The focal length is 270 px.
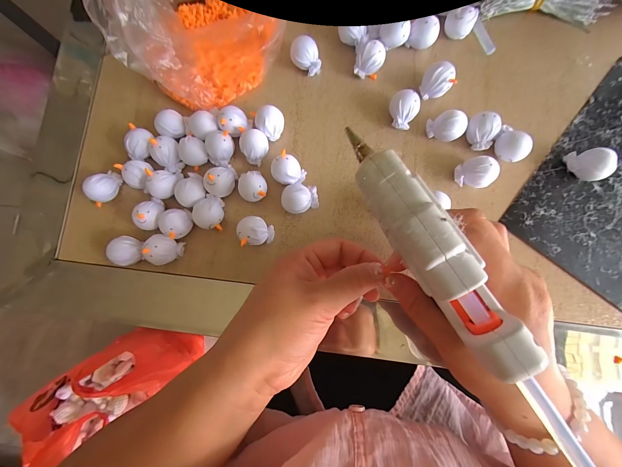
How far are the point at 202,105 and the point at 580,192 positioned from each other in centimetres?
34.8

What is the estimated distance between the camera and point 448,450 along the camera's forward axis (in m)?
0.182

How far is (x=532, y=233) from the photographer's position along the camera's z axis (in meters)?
0.234

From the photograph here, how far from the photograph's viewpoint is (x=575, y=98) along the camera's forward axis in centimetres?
25.1

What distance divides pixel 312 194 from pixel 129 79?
224 mm

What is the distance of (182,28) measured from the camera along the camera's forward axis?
25.1 centimetres

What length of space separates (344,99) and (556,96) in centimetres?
19.9

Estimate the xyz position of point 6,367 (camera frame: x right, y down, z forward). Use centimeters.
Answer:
(-108.6, 47.6, 96.1)

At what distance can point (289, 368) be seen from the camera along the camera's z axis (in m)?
0.153

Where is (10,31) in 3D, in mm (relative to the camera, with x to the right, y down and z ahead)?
(-1034, -694, 924)

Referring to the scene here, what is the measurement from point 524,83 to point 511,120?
43 mm

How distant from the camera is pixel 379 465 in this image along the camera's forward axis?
0.521 ft

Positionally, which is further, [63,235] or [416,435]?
[63,235]

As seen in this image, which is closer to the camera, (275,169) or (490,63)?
(275,169)

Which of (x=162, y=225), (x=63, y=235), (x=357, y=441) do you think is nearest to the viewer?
(x=357, y=441)

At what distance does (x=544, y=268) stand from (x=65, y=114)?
47.1 cm

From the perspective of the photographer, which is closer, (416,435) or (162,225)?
(416,435)

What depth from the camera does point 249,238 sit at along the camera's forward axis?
0.741 ft

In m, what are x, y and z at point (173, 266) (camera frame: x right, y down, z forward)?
(-0.127, 0.031, 0.250)

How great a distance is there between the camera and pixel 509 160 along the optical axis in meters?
0.233

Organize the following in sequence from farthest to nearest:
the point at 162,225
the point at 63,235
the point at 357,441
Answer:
the point at 63,235
the point at 162,225
the point at 357,441

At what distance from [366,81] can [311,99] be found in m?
0.057

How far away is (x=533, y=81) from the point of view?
25.8 cm
